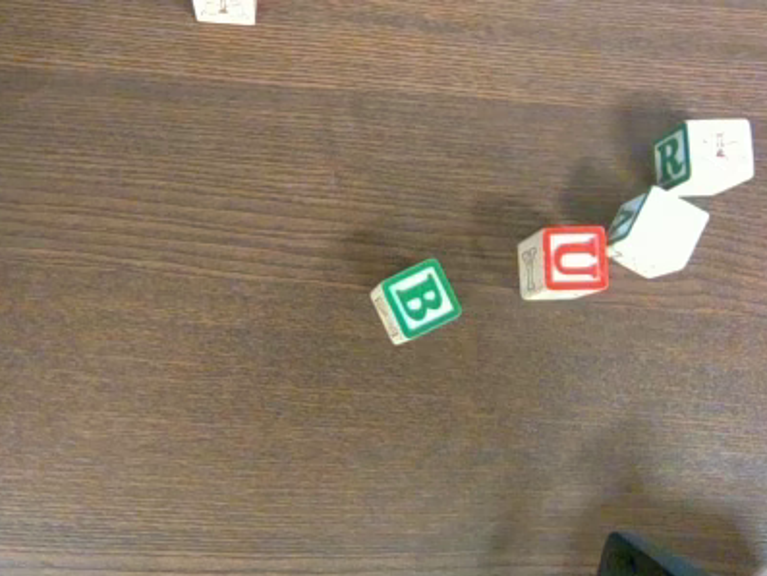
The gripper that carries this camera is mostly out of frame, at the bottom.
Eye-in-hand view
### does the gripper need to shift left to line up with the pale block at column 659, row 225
No

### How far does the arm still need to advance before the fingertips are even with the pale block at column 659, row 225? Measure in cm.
Around 22.2 centimeters forward.

